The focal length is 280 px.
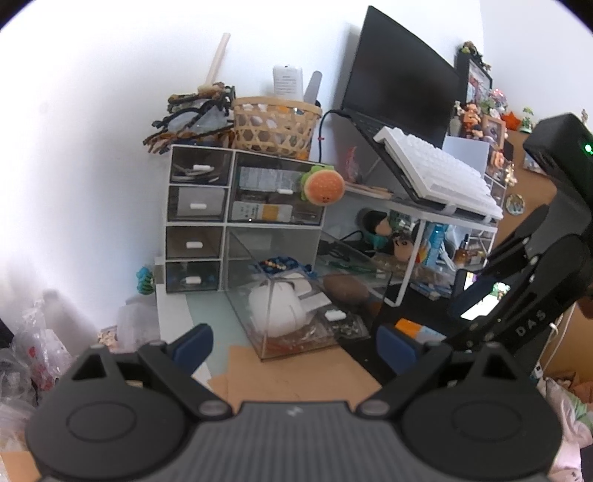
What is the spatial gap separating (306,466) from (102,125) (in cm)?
49.5

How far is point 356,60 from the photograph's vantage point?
39.7 centimetres

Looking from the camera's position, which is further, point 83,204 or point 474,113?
point 474,113

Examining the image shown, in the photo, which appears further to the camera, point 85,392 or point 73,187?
point 73,187

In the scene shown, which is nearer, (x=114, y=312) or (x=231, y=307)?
(x=231, y=307)

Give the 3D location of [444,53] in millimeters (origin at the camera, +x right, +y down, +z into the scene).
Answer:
(474, -657, 577)

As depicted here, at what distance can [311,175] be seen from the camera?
13.38 inches

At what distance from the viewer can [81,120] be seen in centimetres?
29.8

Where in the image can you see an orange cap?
(408, 328)

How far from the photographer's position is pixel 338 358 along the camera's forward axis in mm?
270

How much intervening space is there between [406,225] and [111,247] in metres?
0.483

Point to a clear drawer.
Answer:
(245, 319)

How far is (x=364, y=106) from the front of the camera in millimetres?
455

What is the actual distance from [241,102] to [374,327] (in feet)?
1.070

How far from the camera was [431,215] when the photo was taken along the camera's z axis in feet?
1.156

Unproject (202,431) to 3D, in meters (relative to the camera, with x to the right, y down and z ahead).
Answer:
(-0.020, 0.037, 0.049)

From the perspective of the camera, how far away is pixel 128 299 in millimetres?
447

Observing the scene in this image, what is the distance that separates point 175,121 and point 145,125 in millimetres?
86

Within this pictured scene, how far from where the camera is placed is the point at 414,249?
36.4cm
